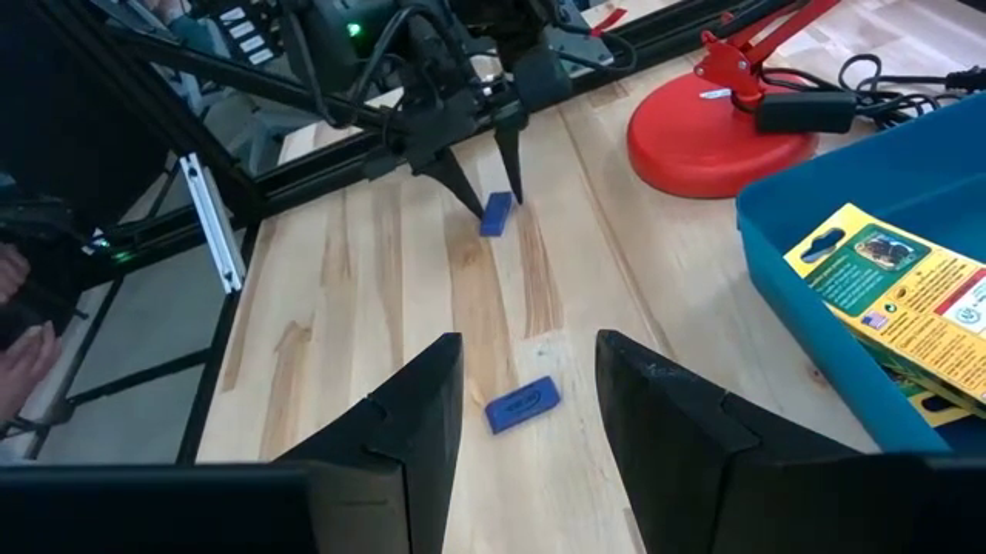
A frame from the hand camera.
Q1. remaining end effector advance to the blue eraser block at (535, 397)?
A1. 18.4 cm

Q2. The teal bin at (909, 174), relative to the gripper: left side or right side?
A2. right

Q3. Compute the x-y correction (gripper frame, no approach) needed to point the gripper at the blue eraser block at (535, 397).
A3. 1.8 cm right, then 13.4 cm down

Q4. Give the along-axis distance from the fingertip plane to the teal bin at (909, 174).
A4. 22.0 cm

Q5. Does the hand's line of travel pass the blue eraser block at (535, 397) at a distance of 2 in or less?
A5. no

